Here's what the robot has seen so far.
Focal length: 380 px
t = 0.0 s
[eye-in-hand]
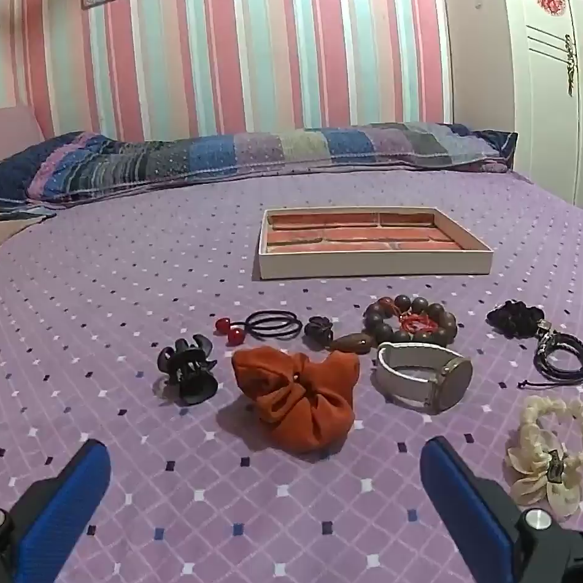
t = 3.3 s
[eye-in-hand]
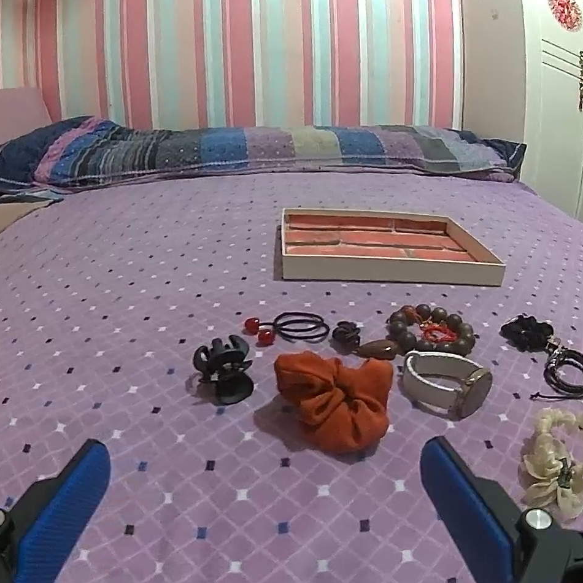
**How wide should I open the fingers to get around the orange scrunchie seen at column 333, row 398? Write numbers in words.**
three inches

